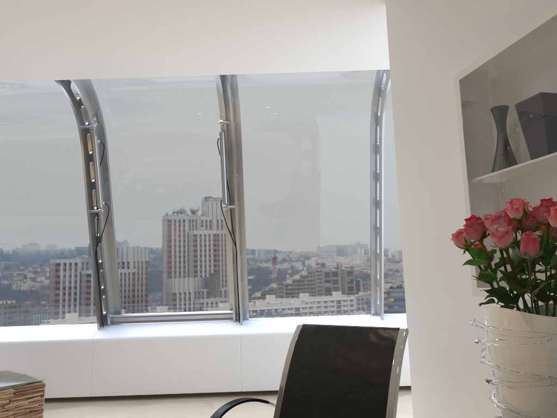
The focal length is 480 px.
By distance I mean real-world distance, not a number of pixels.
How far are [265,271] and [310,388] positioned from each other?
3128 millimetres

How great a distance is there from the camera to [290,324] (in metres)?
5.21

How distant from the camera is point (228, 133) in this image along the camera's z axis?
5.18m

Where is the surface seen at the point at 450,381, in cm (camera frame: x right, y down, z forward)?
(84, 84, 237)

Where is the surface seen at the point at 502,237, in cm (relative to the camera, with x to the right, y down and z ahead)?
(52, 7, 112)

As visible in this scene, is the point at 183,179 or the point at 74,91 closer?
the point at 74,91

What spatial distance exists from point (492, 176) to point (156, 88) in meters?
3.88

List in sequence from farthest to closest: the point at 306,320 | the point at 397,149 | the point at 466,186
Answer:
the point at 306,320 > the point at 397,149 > the point at 466,186

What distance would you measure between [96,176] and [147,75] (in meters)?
1.47

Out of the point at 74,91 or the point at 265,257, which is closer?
the point at 74,91

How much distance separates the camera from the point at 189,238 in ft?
17.7

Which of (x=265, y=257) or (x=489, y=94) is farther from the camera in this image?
(x=265, y=257)

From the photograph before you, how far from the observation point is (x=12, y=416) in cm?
381

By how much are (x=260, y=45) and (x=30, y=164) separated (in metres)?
3.16

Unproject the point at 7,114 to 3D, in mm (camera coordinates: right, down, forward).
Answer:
(-2848, -999, 5077)

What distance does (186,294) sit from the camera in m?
5.50

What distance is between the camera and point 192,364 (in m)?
4.97

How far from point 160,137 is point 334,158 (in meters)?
1.90

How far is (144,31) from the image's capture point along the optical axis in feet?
10.8

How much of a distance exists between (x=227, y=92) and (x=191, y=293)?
2273mm

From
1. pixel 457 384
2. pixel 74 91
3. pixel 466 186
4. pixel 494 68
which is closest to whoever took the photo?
pixel 494 68

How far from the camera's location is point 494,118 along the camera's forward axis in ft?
5.90

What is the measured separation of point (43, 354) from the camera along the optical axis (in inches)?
196
